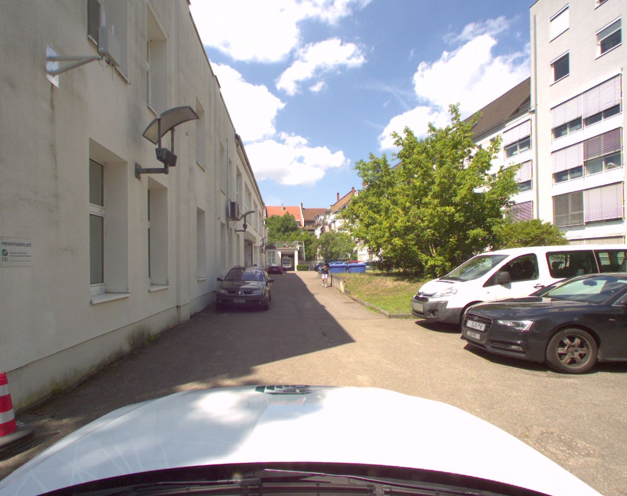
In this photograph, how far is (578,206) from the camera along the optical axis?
23.9m

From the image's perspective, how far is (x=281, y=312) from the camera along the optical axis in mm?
10382

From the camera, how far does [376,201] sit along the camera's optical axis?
18.7 meters

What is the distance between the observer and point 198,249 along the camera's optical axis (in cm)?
1124

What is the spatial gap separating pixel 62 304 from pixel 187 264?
16.1 ft

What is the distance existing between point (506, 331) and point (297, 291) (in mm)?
14205

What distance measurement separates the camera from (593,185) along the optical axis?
22799 millimetres

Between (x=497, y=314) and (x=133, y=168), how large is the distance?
6494 millimetres

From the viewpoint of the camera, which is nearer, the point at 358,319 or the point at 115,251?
the point at 115,251

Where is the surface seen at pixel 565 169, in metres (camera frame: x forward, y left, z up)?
(24.67, -16.69, 5.12)

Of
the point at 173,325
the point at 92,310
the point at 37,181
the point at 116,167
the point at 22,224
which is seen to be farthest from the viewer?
the point at 173,325

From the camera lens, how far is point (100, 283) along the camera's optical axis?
507cm

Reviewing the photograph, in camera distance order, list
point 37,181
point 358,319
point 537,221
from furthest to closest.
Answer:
1. point 537,221
2. point 358,319
3. point 37,181

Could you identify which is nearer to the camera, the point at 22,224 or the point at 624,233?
the point at 22,224

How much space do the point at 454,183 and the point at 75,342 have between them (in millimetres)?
15575

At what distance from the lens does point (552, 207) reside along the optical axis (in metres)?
25.7

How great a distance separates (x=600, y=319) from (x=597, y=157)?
905 inches

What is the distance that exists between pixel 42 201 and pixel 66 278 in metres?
0.97

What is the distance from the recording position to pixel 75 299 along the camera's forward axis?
4.01 meters

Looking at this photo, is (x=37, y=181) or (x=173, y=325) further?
(x=173, y=325)

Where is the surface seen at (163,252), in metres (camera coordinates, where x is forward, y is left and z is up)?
(7.50, 3.53, -0.10)

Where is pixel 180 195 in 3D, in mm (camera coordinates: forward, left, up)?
(8173, 3395, 1301)

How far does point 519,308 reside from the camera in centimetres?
540
